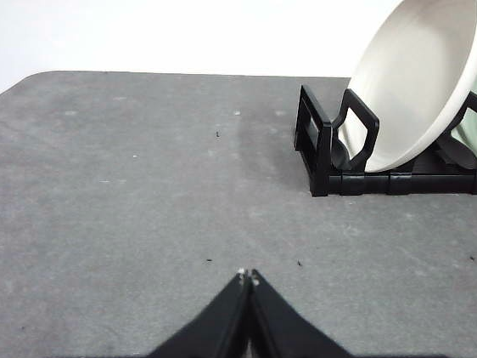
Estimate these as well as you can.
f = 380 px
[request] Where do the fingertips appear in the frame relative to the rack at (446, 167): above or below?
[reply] Below.
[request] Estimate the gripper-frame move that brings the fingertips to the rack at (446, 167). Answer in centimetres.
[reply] right by 22.5, down by 4.3, forward by 31.2
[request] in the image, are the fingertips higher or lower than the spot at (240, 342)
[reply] Higher.
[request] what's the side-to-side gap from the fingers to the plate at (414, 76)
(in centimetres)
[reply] right by 17.4
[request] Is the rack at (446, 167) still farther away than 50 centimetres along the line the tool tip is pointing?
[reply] No.
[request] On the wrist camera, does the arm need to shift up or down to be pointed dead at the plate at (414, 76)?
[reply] up
